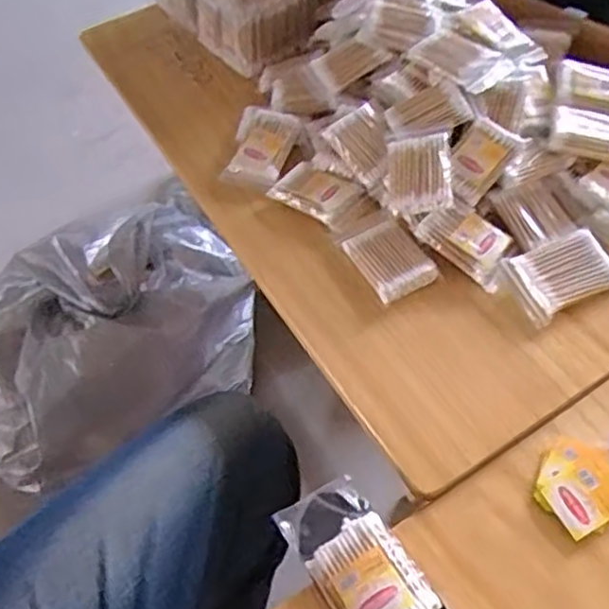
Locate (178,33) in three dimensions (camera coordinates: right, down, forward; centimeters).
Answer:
(-16.6, -35.6, 86.8)

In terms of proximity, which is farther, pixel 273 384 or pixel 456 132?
pixel 273 384

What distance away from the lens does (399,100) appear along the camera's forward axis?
26.78 inches

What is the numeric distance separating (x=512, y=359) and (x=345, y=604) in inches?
8.86

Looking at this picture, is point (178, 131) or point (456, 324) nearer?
point (456, 324)

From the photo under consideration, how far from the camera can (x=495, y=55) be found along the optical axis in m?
0.641

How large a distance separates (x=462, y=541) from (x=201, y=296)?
0.667 metres

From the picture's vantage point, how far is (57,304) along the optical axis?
1.060 m

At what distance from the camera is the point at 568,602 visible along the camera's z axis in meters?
0.435

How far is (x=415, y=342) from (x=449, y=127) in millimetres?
217

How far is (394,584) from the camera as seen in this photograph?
43.9 cm

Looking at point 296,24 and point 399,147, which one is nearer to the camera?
point 399,147

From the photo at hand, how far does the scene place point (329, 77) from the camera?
0.727m

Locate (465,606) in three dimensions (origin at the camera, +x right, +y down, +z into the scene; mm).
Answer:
(106, 198, 444)

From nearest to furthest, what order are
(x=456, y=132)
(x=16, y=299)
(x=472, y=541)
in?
(x=472, y=541), (x=456, y=132), (x=16, y=299)

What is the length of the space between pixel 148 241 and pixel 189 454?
592 millimetres

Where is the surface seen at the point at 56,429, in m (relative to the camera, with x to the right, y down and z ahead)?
(-0.345, 0.173, 0.960)

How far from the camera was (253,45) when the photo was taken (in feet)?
2.692

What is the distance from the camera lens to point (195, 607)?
0.516 meters

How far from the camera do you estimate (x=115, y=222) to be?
110.9cm

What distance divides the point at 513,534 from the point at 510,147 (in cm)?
32.9

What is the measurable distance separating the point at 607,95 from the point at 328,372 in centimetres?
38.8

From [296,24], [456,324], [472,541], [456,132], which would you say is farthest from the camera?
[296,24]
